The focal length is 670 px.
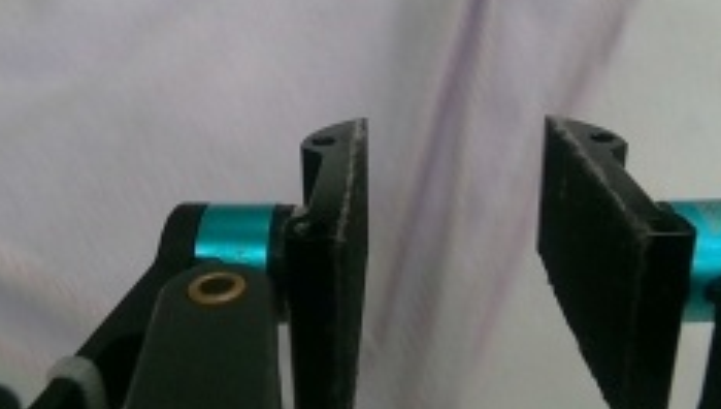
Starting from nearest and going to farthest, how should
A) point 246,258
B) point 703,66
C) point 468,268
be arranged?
point 246,258 → point 468,268 → point 703,66

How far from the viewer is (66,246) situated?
0.189 meters

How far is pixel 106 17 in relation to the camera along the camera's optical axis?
234 mm

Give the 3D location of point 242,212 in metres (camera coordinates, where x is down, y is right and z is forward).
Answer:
(0.001, -0.015, 0.086)

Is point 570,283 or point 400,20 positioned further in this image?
point 400,20

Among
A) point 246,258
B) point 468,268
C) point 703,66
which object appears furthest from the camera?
point 703,66

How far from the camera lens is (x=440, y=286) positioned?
175mm

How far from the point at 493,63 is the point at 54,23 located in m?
0.153

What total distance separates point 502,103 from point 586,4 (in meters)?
0.054

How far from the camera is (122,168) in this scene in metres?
0.201

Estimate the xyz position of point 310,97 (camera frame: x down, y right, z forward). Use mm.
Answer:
(-34, -15, 210)

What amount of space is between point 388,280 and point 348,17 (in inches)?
3.86

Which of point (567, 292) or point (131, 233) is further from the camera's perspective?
point (131, 233)

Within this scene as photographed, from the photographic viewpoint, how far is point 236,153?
0.201 meters

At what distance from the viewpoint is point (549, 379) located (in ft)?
0.530

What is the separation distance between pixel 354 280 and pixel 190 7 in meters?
0.177

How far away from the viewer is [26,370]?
0.562 feet

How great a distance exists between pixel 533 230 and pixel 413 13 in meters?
0.090

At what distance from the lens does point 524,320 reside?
0.169 metres

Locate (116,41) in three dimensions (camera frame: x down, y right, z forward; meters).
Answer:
(-0.056, -0.083, 0.228)

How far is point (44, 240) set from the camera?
19.0cm

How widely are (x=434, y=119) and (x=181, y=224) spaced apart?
0.128m

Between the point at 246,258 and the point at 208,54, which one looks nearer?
the point at 246,258
